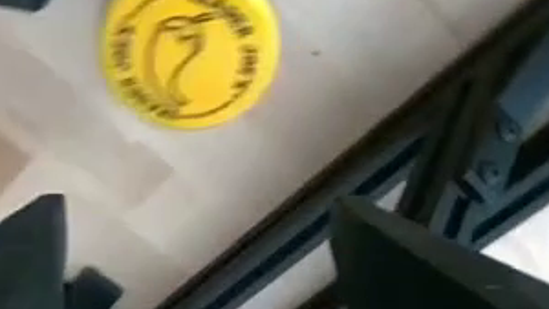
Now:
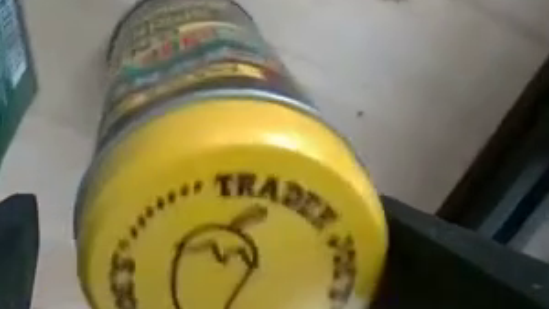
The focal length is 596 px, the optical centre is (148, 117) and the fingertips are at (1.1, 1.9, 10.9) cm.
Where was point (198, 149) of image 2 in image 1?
out of view
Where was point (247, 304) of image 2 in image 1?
[190, 74]
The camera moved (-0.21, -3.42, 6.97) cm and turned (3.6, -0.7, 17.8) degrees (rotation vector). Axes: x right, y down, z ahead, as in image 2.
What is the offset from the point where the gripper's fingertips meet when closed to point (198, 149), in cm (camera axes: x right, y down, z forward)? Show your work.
Match in image 1: out of view, so can't triangulate
Estimated depth: about 8.4 cm
Right of the camera = (x - centre x) * depth / focal length = (198 - 148) * 8.4 / 596 = 0.7 cm
Down from the camera = (y - centre y) * depth / focal length = (149 - 117) * 8.4 / 596 = 0.5 cm
Offset = (right, down, depth) - fingertips = (0.7, 0.5, 8.4) - (1.1, 1.9, 10.9) = (-0.4, -1.4, -2.5) cm
Between the fingers? no
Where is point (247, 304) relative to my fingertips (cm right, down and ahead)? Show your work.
Match in image 1: (190, 74)
Lens distortion: small
With the camera's turn undone = (190, 74) rotated by (-3.6, 0.7, -17.8) degrees = (188, 99)
Shift in y = 99 - 304 = -205 px
Pixels from centre = 99 - 117 = -18 px
Depth = (focal length * move down - pixels from centre * move ahead) / shift = (596 * (-3.42) - (-18) * 6.97) / (-205) = (-2038.32 - (-125.46)) / (-205) = -1912.86 / (-205) = 9.3 cm
Right of the camera = (x - centre x) * depth / focal length = (247 - 148) * 9.3 / 596 = 1.5 cm
Down from the camera = (y - centre y) * depth / focal length = (304 - 117) * 9.3 / 596 = 2.9 cm
Offset = (right, down, depth) - fingertips = (1.5, 2.9, 9.3) - (1.1, 1.9, 10.9) = (0.4, 1.0, -1.6) cm
Between the fingers? yes
